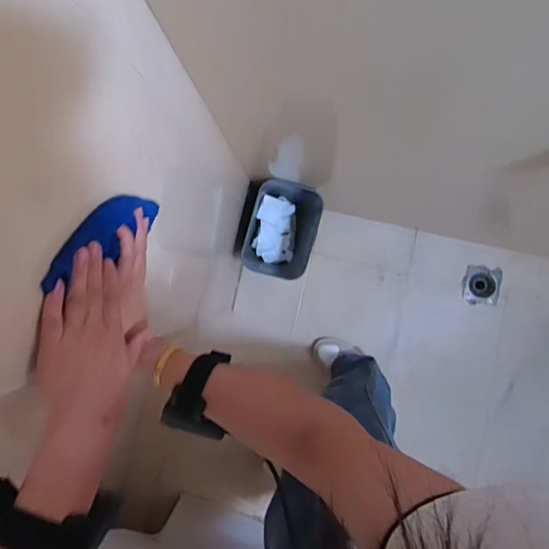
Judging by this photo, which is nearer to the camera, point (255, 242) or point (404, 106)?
point (404, 106)

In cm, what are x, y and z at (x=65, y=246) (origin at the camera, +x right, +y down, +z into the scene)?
(-17.8, -2.7, 37.1)

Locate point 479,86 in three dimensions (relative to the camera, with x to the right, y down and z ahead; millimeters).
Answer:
(382, -352, 756)

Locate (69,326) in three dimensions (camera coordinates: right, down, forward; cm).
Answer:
(-17.1, 4.1, 36.9)

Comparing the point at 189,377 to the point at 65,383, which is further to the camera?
the point at 189,377

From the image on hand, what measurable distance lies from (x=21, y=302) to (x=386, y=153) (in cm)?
87.3

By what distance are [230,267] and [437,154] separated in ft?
1.93

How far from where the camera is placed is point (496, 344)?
4.253ft

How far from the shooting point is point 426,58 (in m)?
0.86

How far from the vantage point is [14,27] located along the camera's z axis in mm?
253

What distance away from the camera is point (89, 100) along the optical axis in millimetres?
354

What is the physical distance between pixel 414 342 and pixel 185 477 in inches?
31.18

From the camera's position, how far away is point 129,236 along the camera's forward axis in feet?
1.43

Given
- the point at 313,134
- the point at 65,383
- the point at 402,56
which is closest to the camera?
the point at 65,383

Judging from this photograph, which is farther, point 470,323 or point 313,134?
point 470,323

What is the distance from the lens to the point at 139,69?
0.42 metres

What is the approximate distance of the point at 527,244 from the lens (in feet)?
4.71

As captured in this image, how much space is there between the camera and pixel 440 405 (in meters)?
1.33

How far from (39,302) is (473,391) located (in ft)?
4.22

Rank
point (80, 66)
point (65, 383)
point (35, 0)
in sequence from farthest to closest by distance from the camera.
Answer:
point (65, 383)
point (80, 66)
point (35, 0)

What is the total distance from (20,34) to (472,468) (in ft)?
4.84

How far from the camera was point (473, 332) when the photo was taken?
4.287ft

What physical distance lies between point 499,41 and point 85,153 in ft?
2.38
